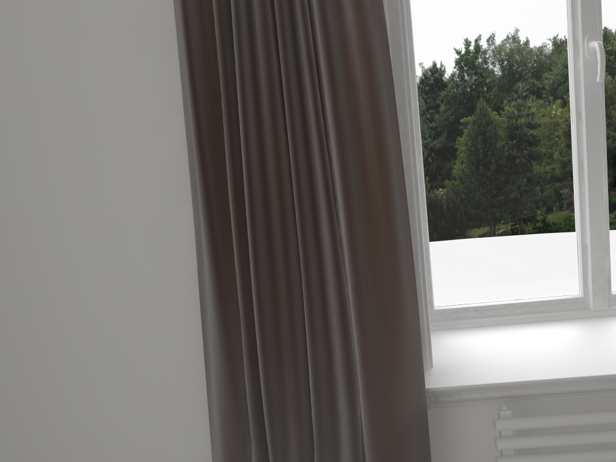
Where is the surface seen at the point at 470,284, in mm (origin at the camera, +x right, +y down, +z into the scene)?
(510, 167, 1672)

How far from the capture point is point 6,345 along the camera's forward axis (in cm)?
140

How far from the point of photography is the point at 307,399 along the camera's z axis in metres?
1.27

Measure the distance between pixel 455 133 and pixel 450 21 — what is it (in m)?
0.32

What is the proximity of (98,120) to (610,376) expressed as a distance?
4.46ft

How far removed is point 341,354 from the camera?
120 centimetres

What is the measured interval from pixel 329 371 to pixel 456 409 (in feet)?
1.22

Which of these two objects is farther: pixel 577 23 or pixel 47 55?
pixel 577 23

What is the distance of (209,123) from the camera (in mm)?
1189

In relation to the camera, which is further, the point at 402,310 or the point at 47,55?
the point at 47,55

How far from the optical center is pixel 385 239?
118 centimetres

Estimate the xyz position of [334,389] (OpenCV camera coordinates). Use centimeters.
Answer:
(6, 37, 125)

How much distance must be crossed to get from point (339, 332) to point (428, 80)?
2.76ft

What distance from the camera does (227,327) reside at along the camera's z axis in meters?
1.24

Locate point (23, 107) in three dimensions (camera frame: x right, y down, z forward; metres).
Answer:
(-0.70, -0.30, 1.32)

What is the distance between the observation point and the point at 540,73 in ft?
5.17

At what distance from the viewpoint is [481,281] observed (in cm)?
167

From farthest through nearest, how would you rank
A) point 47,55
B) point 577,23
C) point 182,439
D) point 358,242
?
point 577,23, point 182,439, point 47,55, point 358,242

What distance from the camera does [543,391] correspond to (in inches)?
51.3

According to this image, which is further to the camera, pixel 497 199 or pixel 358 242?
pixel 497 199

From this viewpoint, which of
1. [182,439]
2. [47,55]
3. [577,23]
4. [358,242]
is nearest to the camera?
[358,242]

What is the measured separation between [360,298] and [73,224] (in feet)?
2.46

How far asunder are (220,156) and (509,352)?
91 centimetres
